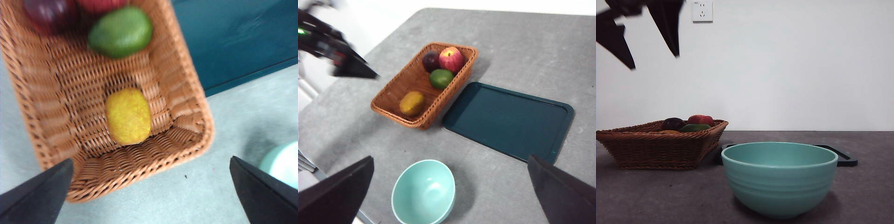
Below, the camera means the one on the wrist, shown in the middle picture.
State the lateral offset of the bowl @ (423, 191) with respect to the gripper tips. Answer: Left 5.6 centimetres
State the lateral offset of the dark tray @ (510, 119) with respect to the gripper tips. Answer: Right 13.6 centimetres
How much does the wrist need to advance for the fingertips to be even with the bowl @ (423, 191)? Answer: 23.4 centimetres
